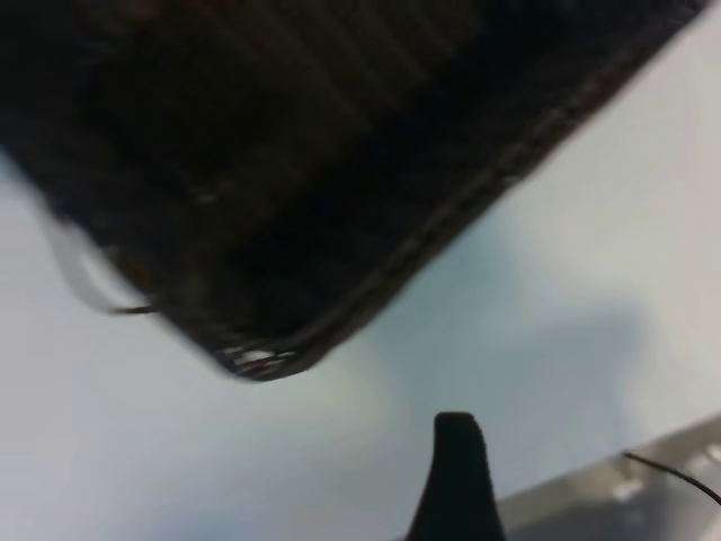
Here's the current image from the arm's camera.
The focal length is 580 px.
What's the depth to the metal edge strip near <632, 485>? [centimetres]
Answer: 36.7 cm
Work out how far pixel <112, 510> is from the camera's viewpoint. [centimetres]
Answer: 29.4 cm
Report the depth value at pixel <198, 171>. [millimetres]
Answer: 282 mm
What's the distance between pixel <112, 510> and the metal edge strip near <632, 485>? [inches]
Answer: 11.9 in
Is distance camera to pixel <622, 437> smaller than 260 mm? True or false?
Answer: False
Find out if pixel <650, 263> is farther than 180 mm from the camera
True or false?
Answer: True
